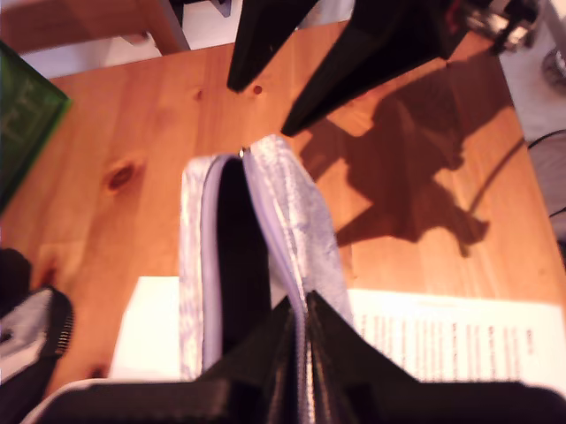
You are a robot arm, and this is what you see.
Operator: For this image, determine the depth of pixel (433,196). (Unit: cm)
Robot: 29.7 centimetres, roughly.
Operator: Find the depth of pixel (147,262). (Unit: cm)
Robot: Its depth is about 33.0 centimetres.
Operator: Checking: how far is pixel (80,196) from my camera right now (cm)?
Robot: Depth: 37.9 centimetres.
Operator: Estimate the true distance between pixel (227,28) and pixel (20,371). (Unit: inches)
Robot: approx 33.9 inches
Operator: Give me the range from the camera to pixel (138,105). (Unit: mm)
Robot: It's roughly 416 millimetres from the lens.
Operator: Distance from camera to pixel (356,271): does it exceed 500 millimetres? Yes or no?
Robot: No
